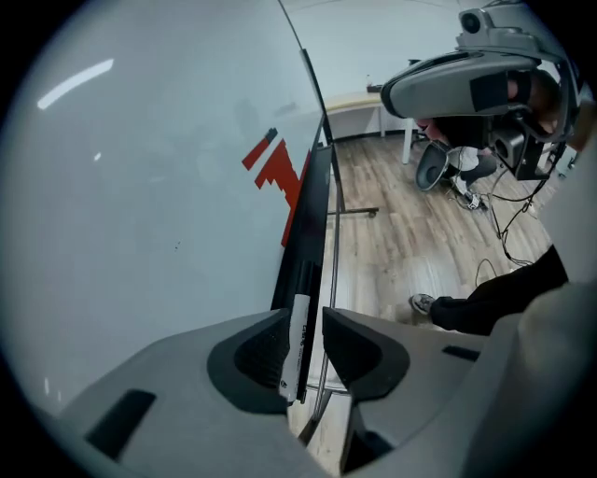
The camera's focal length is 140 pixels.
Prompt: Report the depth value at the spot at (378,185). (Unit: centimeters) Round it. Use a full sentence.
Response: The camera is separated from the spot at (378,185) by 123 cm.

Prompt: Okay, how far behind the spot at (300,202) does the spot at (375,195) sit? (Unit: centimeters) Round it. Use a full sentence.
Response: The spot at (375,195) sits deeper in the scene than the spot at (300,202), by 96 cm.

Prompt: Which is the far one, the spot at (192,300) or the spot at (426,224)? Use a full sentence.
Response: Between the spot at (192,300) and the spot at (426,224), the greater distance from the camera belongs to the spot at (426,224).

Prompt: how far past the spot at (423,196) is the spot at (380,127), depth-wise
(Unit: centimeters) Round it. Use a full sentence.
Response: Seen from the camera, the spot at (380,127) lies further off than the spot at (423,196) by about 57 cm.

